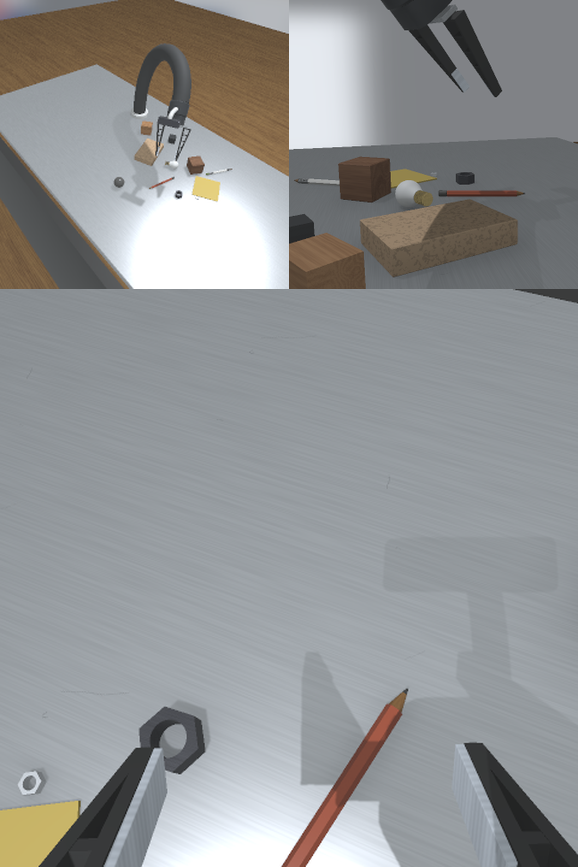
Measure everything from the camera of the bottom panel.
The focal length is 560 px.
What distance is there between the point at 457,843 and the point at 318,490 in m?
0.187

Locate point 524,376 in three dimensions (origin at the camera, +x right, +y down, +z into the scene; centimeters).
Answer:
(14.0, -12.0, 32.7)

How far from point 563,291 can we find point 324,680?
380 mm

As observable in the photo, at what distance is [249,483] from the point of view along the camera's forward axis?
1.047 ft

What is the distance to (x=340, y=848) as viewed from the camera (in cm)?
24.2

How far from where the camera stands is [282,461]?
1.058 feet

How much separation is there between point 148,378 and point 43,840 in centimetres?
26.5

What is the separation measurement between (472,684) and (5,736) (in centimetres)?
22.6

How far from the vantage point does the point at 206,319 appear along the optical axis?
37.3cm

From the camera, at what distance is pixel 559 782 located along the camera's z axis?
0.241 m

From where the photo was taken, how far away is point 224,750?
263mm

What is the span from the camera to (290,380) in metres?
0.345

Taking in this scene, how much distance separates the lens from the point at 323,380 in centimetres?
34.2

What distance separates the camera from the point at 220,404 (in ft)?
1.128

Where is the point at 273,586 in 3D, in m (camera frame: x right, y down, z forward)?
(-0.008, 0.005, 0.293)

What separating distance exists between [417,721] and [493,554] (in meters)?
0.096

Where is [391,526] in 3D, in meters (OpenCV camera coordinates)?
(0.055, -0.027, 0.299)
